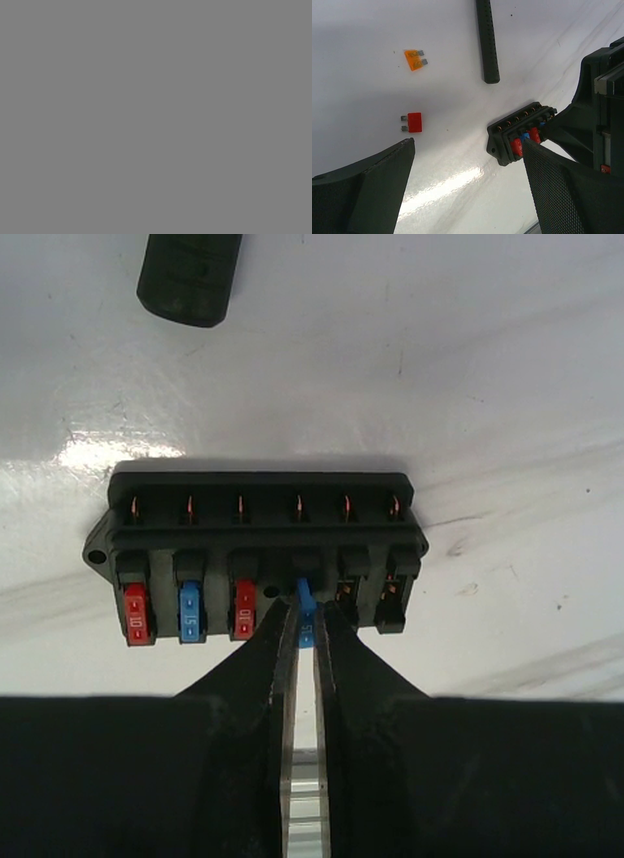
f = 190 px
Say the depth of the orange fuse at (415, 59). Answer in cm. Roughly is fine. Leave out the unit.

18

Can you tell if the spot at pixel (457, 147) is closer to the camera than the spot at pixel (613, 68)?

no

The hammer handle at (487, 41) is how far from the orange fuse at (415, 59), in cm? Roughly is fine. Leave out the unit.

9

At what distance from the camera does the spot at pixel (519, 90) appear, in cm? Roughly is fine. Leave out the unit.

26

